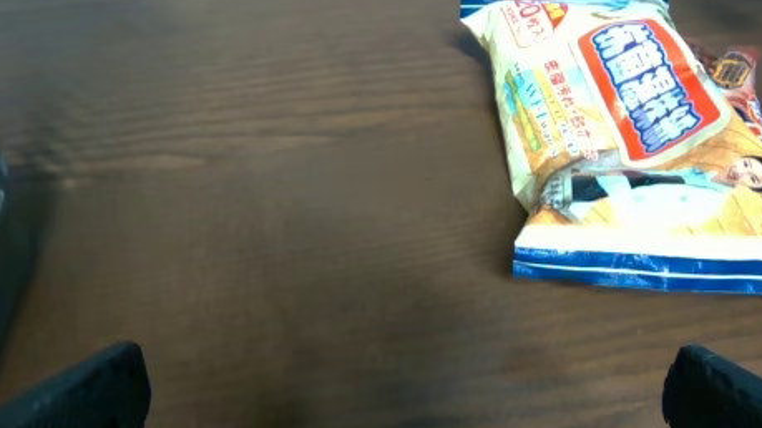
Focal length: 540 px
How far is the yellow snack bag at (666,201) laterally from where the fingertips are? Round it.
Right 10 cm
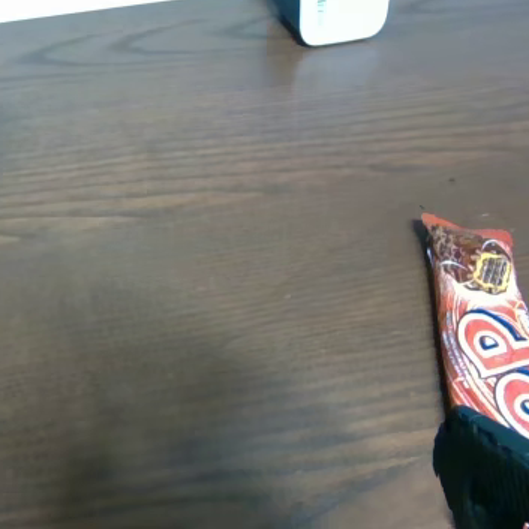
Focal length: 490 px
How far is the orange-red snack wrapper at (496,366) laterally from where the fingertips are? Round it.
Right 14 cm
